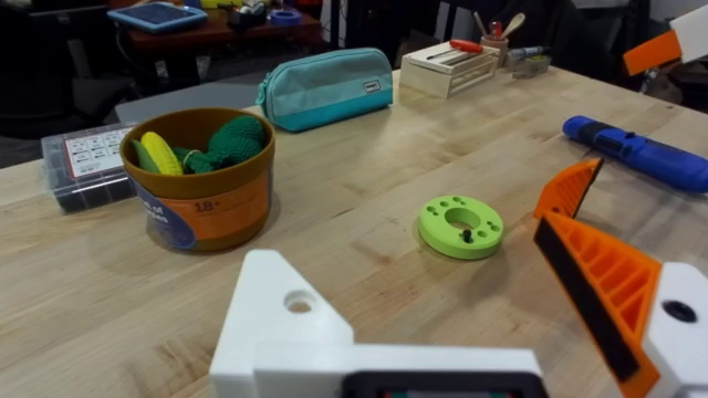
est. distance the surface at (625, 221) to the bucket at (199, 182) = 46.7 cm
the bucket at (199, 182) camera depth = 33.1 cm
nearest to cam (the surface at (236, 216)|the surface at (316, 353)) = the surface at (316, 353)
distance from the surface at (316, 353) to the surface at (134, 237) = 40.0 cm
camera-nearest of the surface at (604, 228) and the surface at (423, 65) = the surface at (604, 228)
the surface at (625, 221) distance to camera = 46.9 cm
distance from camera to the surface at (134, 237) = 40.8 cm
the surface at (267, 217) distance from viewpoint = 43.5 cm
